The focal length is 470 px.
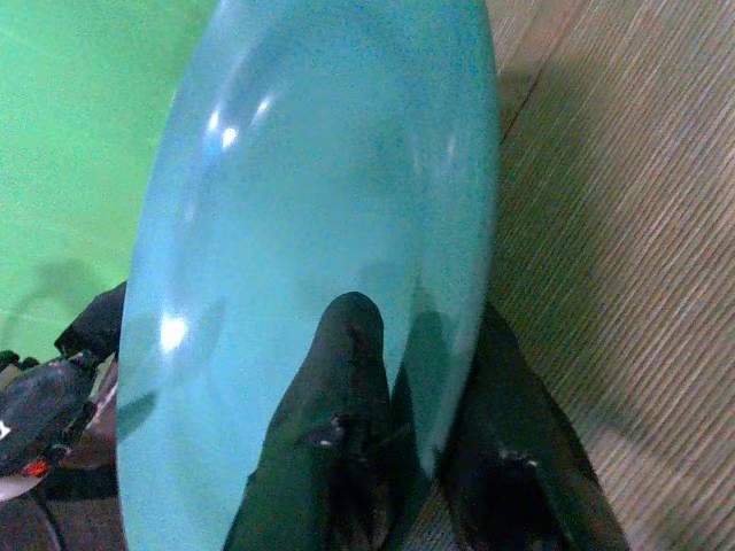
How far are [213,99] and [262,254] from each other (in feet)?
0.259

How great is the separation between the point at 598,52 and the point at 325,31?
0.079 meters

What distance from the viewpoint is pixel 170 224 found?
0.745 ft

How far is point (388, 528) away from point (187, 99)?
199mm

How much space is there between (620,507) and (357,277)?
0.074 meters

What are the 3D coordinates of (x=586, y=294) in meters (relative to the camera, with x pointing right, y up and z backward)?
(0.047, -0.005, -0.099)

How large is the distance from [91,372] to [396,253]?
0.162 metres

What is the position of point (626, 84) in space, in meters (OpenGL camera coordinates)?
(0.060, 0.043, -0.108)

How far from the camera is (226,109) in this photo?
19.9cm

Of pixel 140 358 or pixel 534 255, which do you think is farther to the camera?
pixel 140 358

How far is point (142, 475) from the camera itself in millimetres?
178

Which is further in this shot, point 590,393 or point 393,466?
point 590,393

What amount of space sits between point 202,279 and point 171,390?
5.0cm

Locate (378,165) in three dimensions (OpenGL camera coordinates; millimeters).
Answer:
(3, 27, -123)

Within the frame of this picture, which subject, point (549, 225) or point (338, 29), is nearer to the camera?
point (549, 225)

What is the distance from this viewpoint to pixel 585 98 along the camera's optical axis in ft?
0.374

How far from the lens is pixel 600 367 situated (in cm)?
9.3

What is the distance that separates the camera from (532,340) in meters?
0.104

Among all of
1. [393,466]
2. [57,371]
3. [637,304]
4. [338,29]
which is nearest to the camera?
[393,466]

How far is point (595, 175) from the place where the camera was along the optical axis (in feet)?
0.350

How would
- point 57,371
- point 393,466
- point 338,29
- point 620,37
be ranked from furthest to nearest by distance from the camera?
1. point 57,371
2. point 338,29
3. point 620,37
4. point 393,466

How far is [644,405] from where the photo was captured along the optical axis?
0.085m

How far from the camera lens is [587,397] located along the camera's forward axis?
3.64 inches
